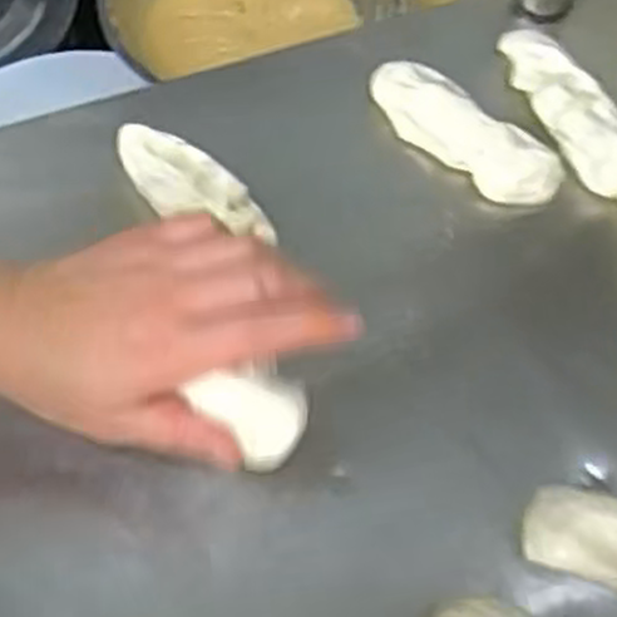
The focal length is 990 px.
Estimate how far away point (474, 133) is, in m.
0.574
